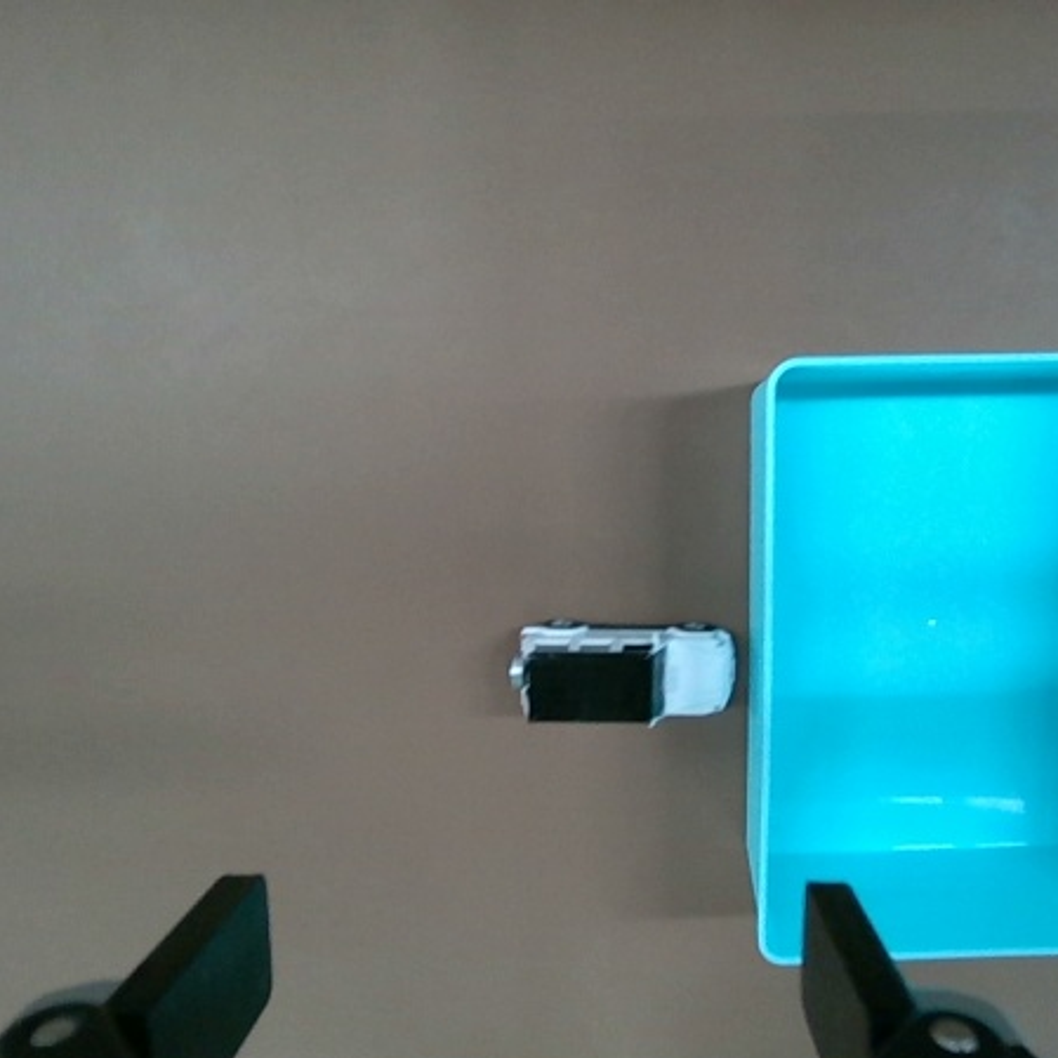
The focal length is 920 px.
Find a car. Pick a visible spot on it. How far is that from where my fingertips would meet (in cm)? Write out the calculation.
Where the fingertips would meet: pixel (544, 901), depth ≈ 16.4 cm
Car: pixel (623, 675), depth ≈ 46.1 cm
Ahead = object depth − fingertip depth = 46.1 − 16.4 = 29.7 cm
Right of the fingertips ≈ 2.0 cm
Down from the fingertips ≈ -0.6 cm
Distance = √(ahead² + right² + down²) = √(29.7² + 2.0² + (-0.6)²) = 29.8 cm
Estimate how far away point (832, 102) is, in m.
0.445
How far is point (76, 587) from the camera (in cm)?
48.9
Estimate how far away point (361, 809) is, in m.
0.515
